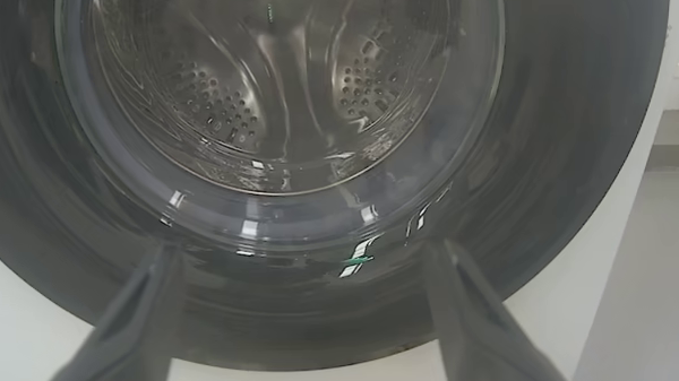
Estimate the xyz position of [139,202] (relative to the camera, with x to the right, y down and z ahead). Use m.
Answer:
(-0.144, 0.009, 0.396)

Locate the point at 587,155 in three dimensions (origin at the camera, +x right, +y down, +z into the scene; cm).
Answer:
(16.8, -2.4, 37.9)

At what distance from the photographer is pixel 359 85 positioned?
41.3cm

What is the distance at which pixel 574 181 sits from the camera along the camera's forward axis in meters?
0.39

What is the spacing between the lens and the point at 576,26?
1.131 ft

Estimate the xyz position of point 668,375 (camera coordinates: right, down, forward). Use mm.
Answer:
(430, 243, 746)

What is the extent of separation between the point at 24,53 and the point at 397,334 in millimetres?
324

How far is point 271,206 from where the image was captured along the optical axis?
0.44m

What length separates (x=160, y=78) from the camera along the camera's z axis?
385 mm

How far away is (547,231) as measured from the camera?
1.323 ft

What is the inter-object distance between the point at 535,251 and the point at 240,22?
0.27 m

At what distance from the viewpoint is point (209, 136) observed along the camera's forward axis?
0.42 m

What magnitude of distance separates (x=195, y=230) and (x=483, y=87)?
23.4 cm

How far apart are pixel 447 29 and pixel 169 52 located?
195mm

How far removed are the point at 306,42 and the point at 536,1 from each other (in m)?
0.16

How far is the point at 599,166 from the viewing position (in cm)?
38.1

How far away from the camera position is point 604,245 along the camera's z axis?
0.48 metres

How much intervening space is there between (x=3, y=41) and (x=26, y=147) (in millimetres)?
69
